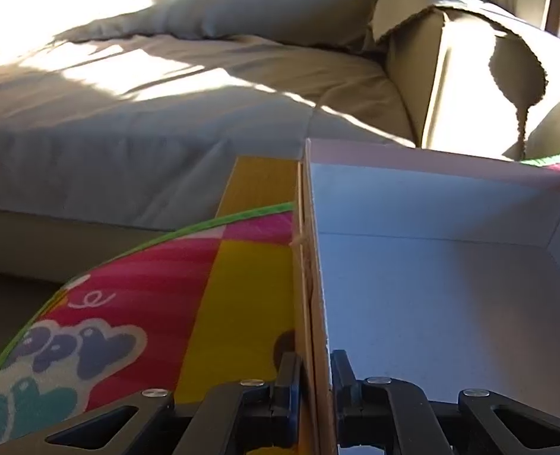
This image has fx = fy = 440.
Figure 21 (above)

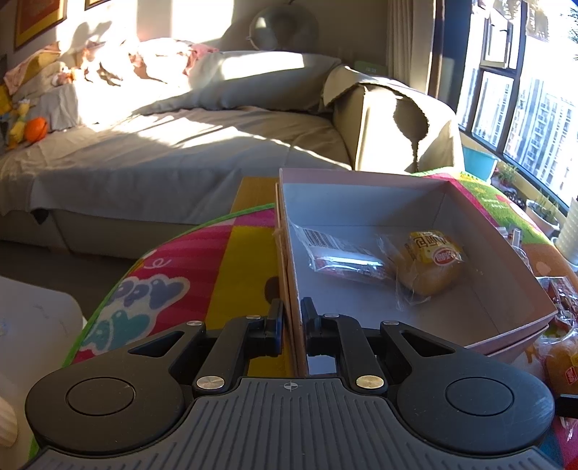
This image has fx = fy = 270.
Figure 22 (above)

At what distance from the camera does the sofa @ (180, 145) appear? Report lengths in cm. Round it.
Around 70 centimetres
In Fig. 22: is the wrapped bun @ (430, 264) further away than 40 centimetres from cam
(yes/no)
No
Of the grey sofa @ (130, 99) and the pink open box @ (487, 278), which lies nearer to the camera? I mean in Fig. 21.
The pink open box
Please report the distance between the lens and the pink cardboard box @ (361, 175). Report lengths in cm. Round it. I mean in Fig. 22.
Around 24 centimetres
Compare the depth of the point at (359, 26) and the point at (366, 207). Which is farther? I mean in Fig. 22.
The point at (359, 26)
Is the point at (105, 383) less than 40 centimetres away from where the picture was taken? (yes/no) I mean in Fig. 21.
Yes
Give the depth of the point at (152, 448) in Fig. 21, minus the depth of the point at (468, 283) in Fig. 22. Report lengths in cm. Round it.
-14 centimetres
